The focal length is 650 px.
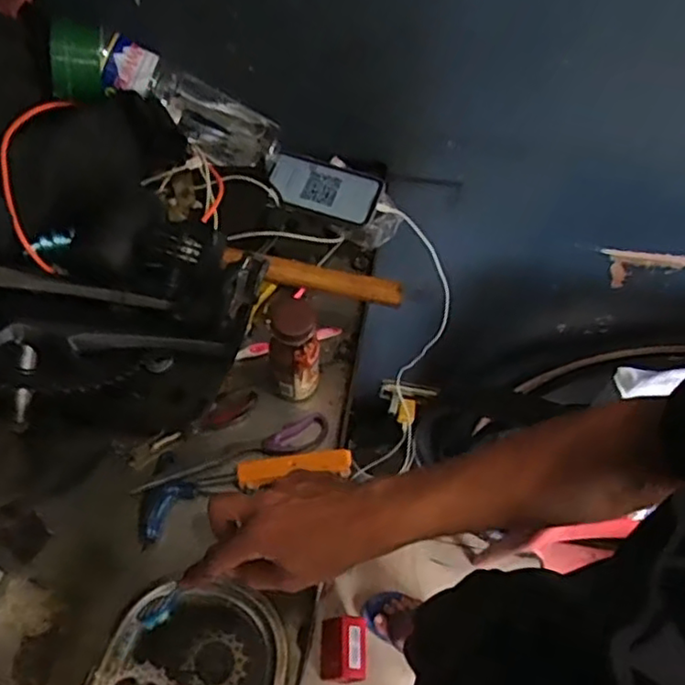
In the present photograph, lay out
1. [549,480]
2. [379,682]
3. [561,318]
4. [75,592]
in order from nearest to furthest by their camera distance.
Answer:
[549,480], [75,592], [561,318], [379,682]

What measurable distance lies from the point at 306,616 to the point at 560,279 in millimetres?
629

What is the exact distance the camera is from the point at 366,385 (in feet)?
4.408

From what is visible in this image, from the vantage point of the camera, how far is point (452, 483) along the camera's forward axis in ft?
1.595

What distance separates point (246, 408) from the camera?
0.694 m

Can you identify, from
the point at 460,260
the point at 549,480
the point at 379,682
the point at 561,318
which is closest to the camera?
the point at 549,480

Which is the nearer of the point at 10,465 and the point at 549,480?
the point at 549,480

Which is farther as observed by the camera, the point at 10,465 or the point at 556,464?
the point at 10,465

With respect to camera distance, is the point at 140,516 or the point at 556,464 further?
the point at 140,516

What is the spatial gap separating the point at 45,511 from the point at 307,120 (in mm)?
562

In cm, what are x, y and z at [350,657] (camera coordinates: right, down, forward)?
(1.6, 62.7, 128.8)

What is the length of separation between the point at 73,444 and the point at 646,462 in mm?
517

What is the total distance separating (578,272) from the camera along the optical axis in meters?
0.952

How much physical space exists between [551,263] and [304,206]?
38.2cm

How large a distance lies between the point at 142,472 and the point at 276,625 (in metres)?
0.199

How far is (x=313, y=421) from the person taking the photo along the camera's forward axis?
677 mm

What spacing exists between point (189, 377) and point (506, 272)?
543 mm

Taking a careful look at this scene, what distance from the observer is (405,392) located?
1309 millimetres

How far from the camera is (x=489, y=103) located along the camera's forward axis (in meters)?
0.752

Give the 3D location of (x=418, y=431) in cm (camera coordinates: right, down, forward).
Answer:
(15.3, 18.0, 130.6)

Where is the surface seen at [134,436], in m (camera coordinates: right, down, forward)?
(-0.212, 0.095, 0.657)

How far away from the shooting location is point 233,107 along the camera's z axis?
0.791 metres

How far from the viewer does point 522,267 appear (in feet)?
3.137
